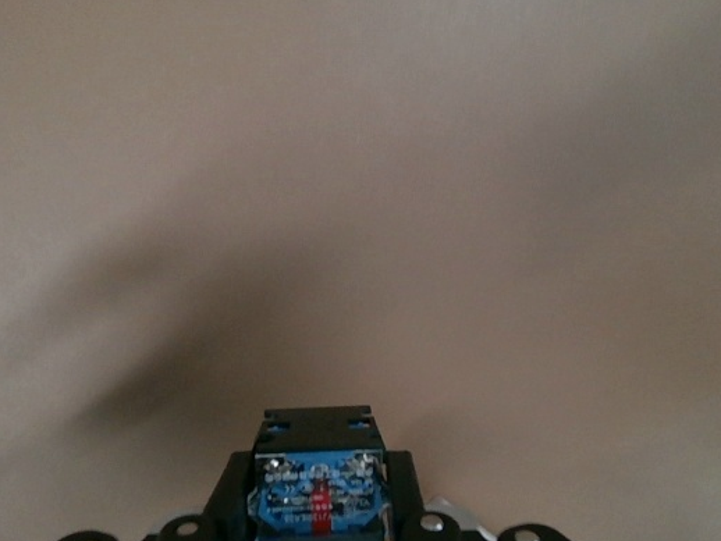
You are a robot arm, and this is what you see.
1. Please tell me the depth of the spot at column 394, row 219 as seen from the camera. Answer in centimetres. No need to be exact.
42 centimetres.
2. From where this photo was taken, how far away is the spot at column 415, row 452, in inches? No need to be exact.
18 inches.
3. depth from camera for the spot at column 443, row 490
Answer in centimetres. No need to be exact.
48 centimetres.
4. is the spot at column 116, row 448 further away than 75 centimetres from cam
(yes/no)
No.
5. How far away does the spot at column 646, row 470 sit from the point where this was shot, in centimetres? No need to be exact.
49 centimetres.
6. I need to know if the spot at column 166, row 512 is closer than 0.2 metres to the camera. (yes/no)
No.
